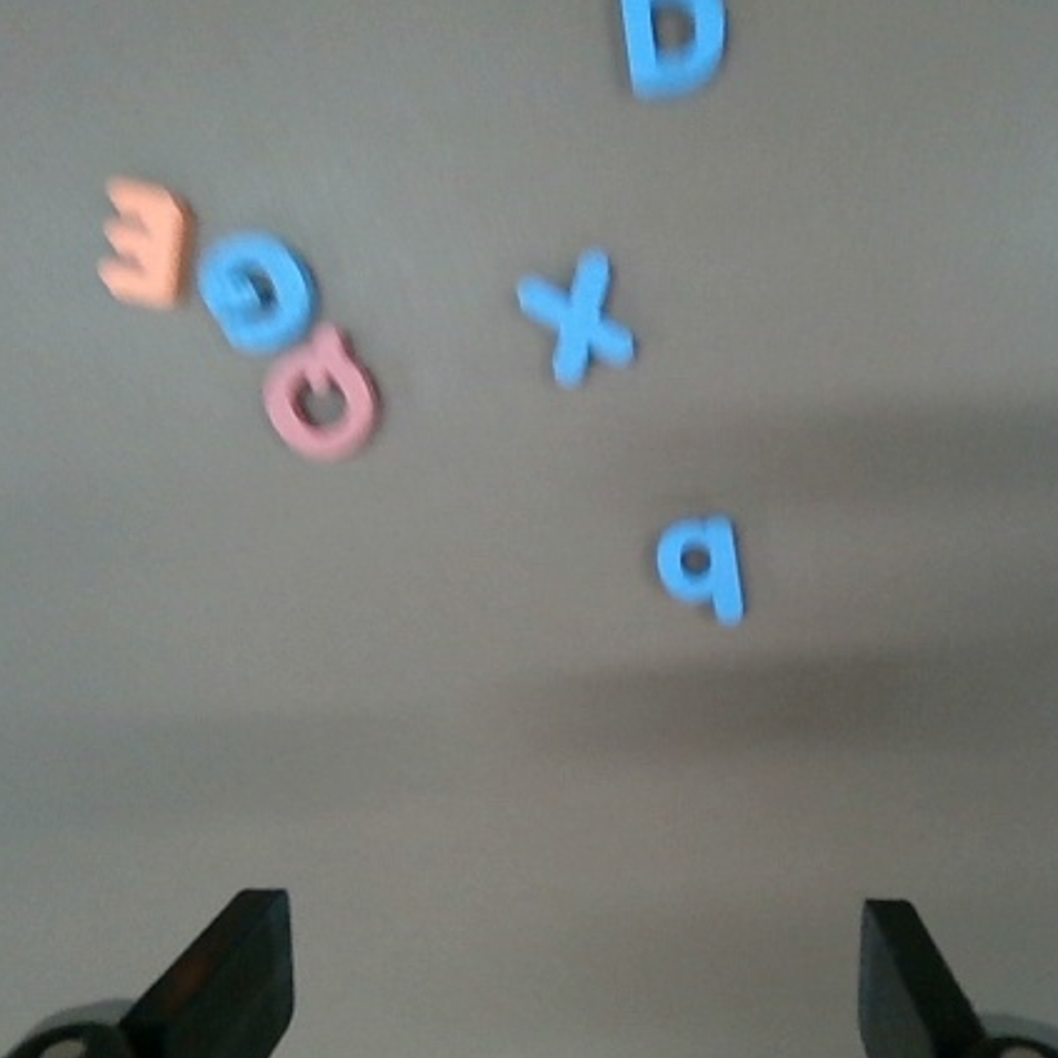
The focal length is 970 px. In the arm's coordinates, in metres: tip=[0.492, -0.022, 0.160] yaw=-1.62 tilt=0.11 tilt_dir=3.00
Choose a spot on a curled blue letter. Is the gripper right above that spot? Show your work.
Curled blue letter: pixel (661, 73)
Spot straight below the gripper: (611, 669)
Gap right in the image: about 0.020 m
Gap up in the image: about 0.182 m
Image right, in the arm's axes = (cos(yaw), sin(yaw)) = (cos(-1.62), sin(-1.62)) = (-0.049, -0.999)
Image up, in the arm's axes = (-sin(yaw), cos(yaw)) = (0.999, -0.049)
Move = gap right * image right + gap up * image up = 0.020 * (-0.049, -0.999) + 0.182 * (0.999, -0.049) = (0.181, -0.029) m
New position = tip + move = (0.492, -0.022) + (0.181, -0.029) = (0.673, -0.051) m
Distance to move = sqrt(0.181^2 + (-0.029)^2) = 0.183 m
Lined up (within 0.02 m)? 0.183 >= 0.02, so no
